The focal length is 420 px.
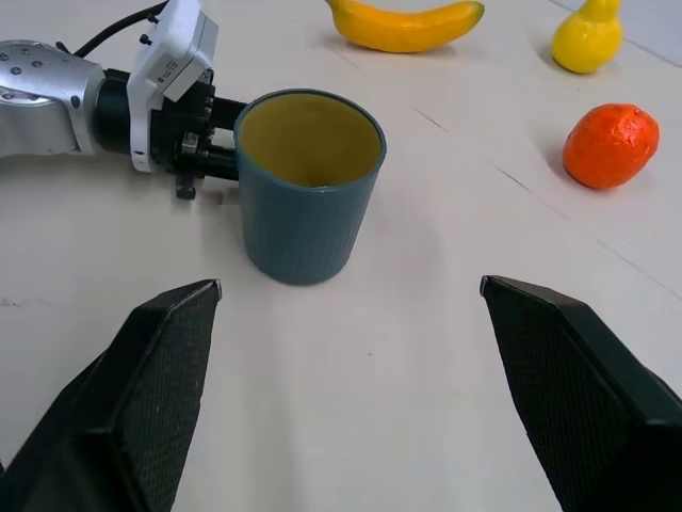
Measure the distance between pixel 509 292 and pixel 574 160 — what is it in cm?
34.7

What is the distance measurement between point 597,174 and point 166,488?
410 mm

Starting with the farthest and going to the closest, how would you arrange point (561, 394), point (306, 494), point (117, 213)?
point (117, 213)
point (306, 494)
point (561, 394)

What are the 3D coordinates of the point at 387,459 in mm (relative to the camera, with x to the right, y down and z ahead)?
(27, 108, 221)

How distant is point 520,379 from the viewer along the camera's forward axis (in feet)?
0.286

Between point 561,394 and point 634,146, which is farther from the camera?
point 634,146

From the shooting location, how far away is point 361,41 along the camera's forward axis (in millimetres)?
460

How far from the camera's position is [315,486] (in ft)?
0.688

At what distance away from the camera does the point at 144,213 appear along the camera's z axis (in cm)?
29.0

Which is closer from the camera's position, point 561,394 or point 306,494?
point 561,394

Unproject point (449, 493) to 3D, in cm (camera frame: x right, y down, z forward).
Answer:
(5.9, 12.3, 21.6)

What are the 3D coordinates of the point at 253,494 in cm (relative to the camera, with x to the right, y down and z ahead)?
(-4.0, 11.7, 20.4)

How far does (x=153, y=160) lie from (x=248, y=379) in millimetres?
150

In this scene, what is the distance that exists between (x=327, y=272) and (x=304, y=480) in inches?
4.66

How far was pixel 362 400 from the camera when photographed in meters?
0.238

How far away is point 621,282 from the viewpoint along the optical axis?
325 millimetres

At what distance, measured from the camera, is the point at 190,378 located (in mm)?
82

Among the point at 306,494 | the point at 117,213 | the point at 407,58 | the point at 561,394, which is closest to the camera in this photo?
the point at 561,394

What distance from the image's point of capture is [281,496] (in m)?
0.205

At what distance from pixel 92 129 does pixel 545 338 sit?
272mm

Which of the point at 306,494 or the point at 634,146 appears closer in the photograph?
the point at 306,494

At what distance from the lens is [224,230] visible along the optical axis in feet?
0.953

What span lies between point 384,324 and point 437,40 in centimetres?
36.2
